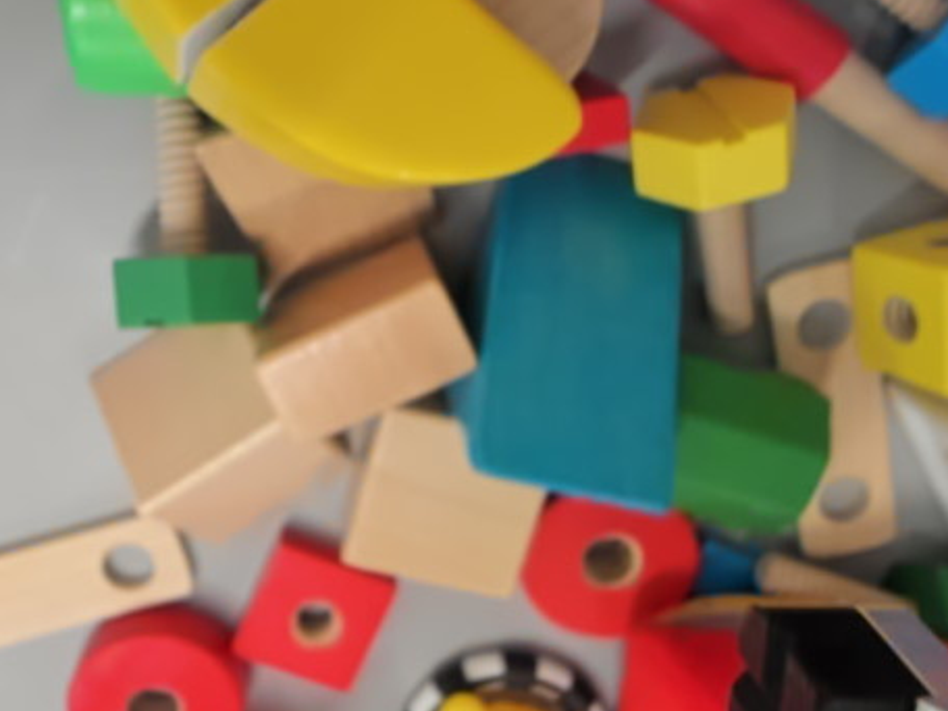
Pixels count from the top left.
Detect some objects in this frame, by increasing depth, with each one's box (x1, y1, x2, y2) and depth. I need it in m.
- yellow cube with holes: [632, 75, 796, 212], 0.220 m
- natural wooden block: [258, 239, 476, 437], 0.222 m
- blue wooden block: [451, 156, 682, 511], 0.226 m
- green wooden block: [114, 254, 260, 328], 0.227 m
- natural wooden block: [198, 135, 434, 287], 0.239 m
- green wooden block: [674, 356, 830, 534], 0.240 m
- natural wooden block: [91, 326, 339, 541], 0.249 m
- natural wooden block: [341, 410, 545, 597], 0.260 m
- wooden strip with holes: [767, 260, 898, 555], 0.272 m
- red square block: [233, 532, 395, 690], 0.292 m

